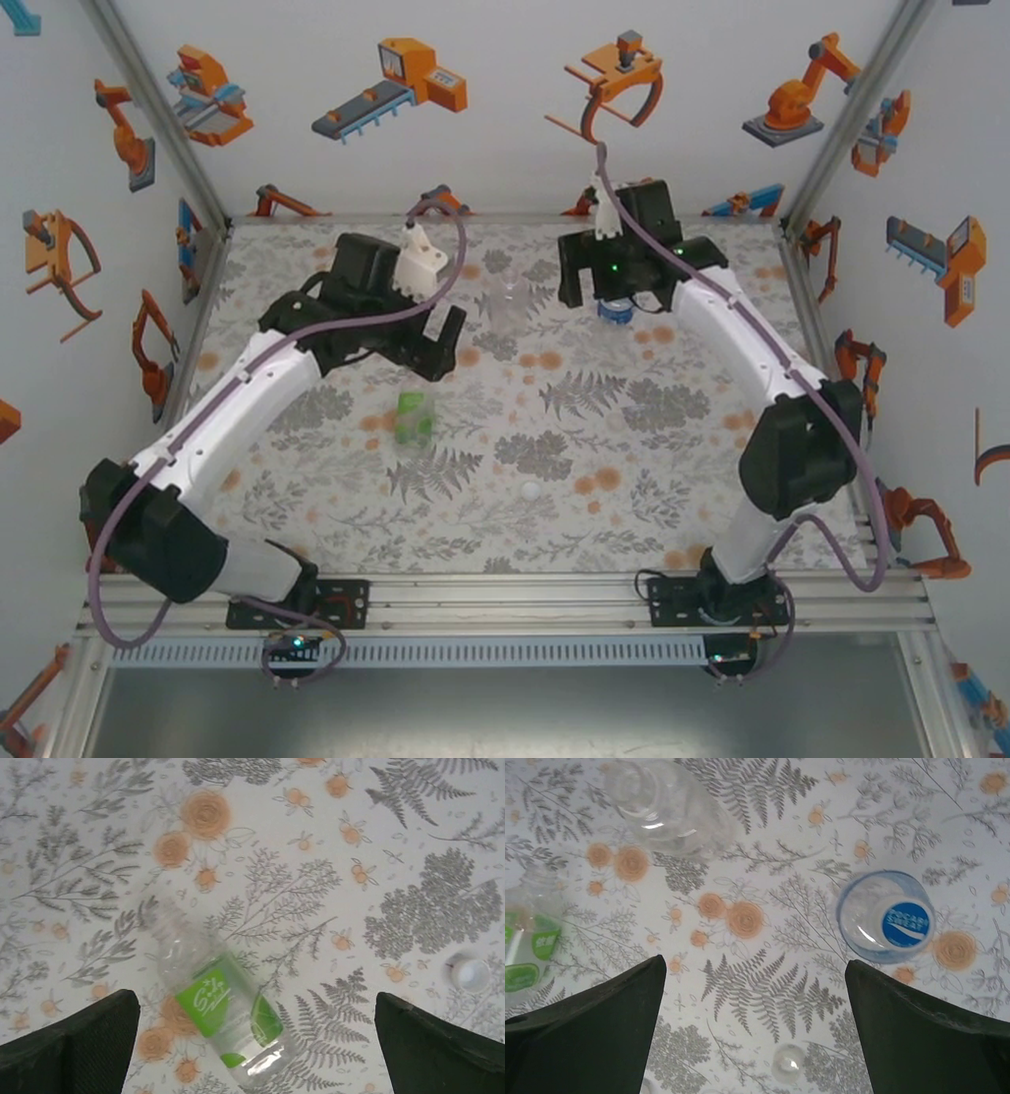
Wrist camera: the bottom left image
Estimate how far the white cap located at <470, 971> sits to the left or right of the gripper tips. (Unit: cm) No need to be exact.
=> The off-center distance of the white cap located at <470, 971> from the gripper centerline is 20 centimeters right.
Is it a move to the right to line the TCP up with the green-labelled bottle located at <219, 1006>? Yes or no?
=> No.
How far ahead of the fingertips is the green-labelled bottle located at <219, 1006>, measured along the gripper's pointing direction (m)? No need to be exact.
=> The remaining forward travel before the fingers are even with the green-labelled bottle located at <219, 1006> is 0.07 meters.
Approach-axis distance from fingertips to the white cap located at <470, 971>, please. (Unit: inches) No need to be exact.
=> The along-axis distance from the fingertips to the white cap located at <470, 971> works out to 5 inches.
